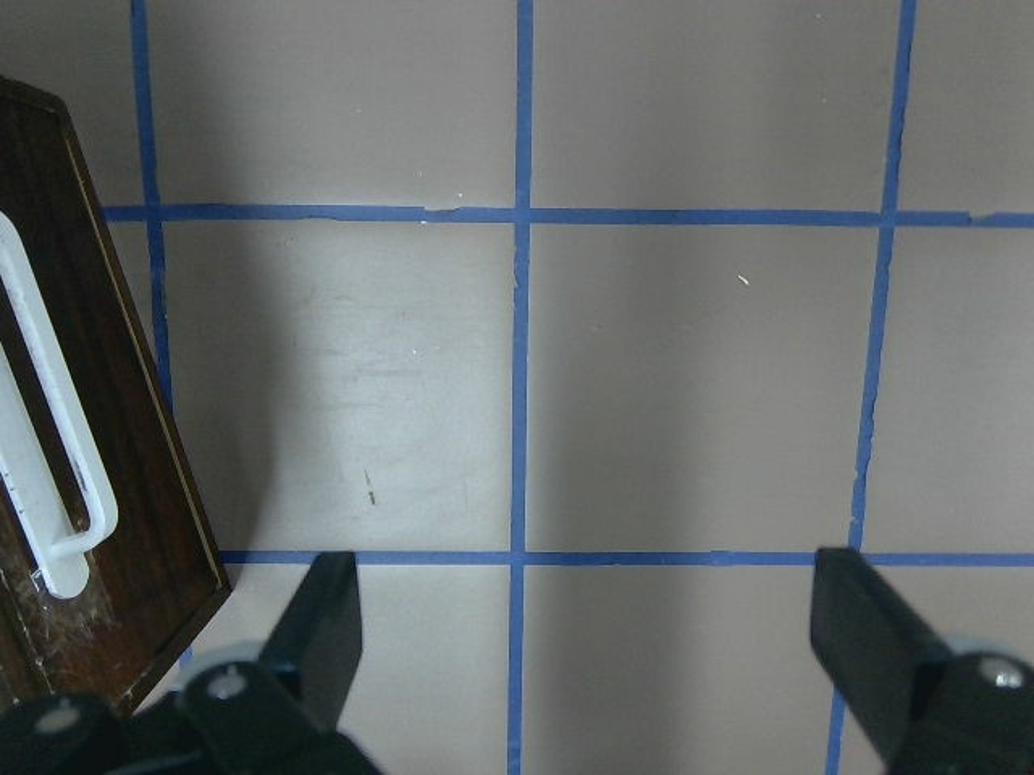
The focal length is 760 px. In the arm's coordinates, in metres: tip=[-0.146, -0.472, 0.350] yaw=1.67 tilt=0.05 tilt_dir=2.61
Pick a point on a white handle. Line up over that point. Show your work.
White handle: at (58, 548)
Spot straight below the gripper: (543, 357)
Offset right in the image ≈ -0.228 m
Offset up in the image ≈ -0.062 m
Image right, in the arm's axes = (cos(yaw), sin(yaw)) = (cos(1.67), sin(1.67)) = (-0.099, 0.995)
Image up, in the arm's axes = (-sin(yaw), cos(yaw)) = (-0.995, -0.099)
Move = offset right · image right + offset up · image up = -0.228 · (-0.099, 0.995) + (-0.062) · (-0.995, -0.099) = (0.084, -0.221) m
Target = tip + move = (-0.146, -0.472) + (0.084, -0.221) = (-0.062, -0.693) m
Length of the move = √(0.084² + (-0.221)²) = 0.236 m
Lined up already (within 0.02 m)? 0.236 ≥ 0.02, so no
